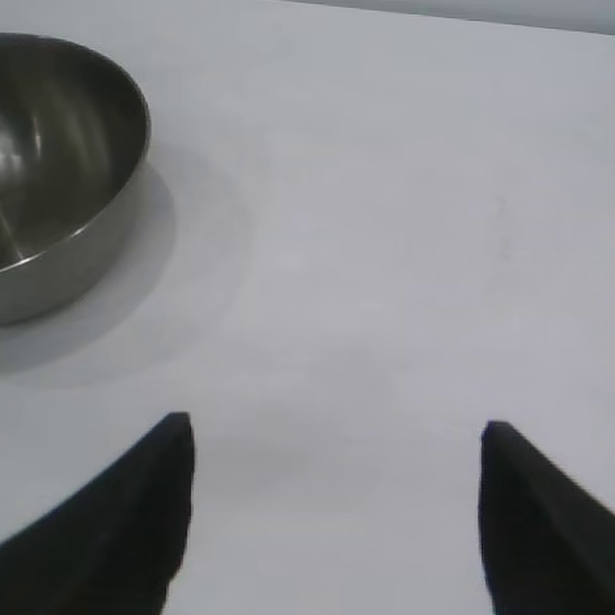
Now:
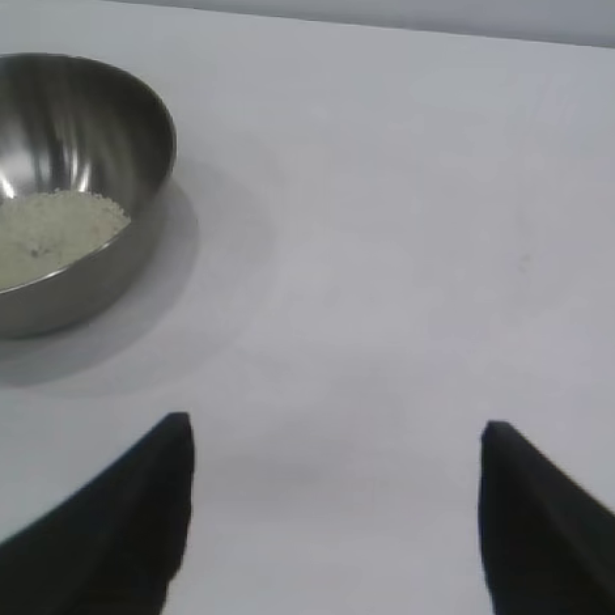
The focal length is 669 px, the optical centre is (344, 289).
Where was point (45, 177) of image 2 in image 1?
[16, 166]
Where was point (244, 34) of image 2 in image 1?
[218, 17]
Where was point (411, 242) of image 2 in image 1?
[391, 224]
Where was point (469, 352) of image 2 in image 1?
[450, 332]
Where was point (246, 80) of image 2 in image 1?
[221, 63]
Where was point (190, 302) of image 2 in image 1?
[168, 289]
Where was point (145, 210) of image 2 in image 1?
[119, 194]
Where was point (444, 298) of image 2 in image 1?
[424, 280]
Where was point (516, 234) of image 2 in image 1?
[495, 215]
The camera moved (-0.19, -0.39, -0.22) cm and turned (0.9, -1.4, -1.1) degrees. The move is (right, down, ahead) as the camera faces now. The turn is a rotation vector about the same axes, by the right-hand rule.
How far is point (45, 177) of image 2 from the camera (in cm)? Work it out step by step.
Same point in image 1: (16, 166)
Lens distortion: small
With the camera's turn undone = (16, 166) rotated by (-0.9, 1.4, 1.1) degrees = (39, 172)
Disparity in x = 39 - 45 = -6 px, too small to triangulate
Depth by eye ≈ 47.8 cm
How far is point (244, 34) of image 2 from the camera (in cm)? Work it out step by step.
Same point in image 1: (218, 17)
Lens distortion: small
With the camera's turn undone = (218, 17) rotated by (-0.9, 1.4, 1.1) degrees = (241, 28)
Disparity in y = 28 - 34 = -6 px, too small to triangulate
Depth by eye ≈ 64.4 cm
